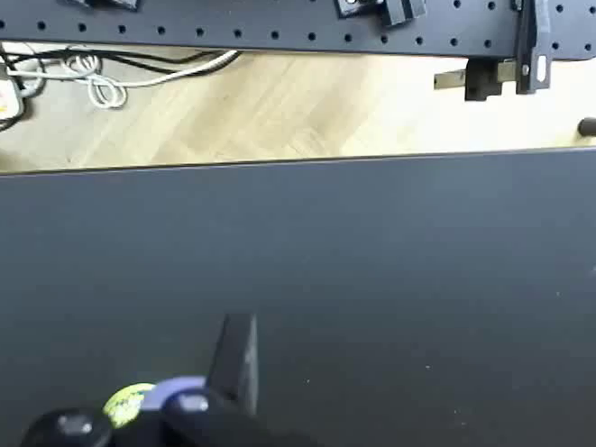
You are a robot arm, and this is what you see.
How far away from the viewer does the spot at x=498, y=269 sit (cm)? 63.9 centimetres or so.
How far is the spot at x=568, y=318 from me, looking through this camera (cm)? 65.8 centimetres from the camera.
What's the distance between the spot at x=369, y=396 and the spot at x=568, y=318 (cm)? About 21.7 centimetres.
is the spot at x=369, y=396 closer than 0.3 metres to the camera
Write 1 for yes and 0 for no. 0
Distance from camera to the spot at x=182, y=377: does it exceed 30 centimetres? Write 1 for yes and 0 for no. 1
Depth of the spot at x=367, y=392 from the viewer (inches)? Approximately 25.5 inches.
